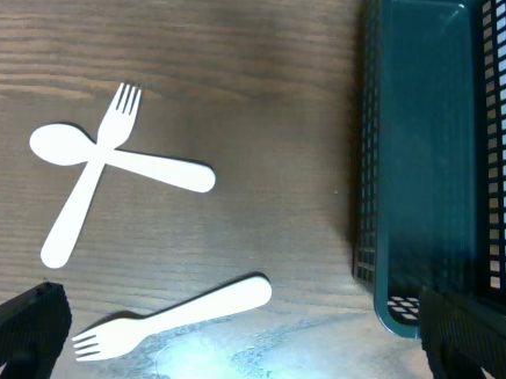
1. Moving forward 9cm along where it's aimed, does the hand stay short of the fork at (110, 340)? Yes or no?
Yes.
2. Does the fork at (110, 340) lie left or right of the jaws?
Left.
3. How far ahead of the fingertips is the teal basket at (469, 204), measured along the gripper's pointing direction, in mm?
204mm.
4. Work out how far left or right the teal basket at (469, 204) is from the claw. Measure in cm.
Right 19.7cm.
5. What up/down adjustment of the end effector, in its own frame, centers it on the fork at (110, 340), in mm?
Down 175mm.
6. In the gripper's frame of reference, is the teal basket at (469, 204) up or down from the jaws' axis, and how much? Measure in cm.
Down 9.3cm.
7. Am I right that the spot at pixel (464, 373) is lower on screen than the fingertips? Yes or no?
Yes.
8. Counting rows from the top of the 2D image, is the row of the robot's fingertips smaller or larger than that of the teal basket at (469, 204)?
Larger.
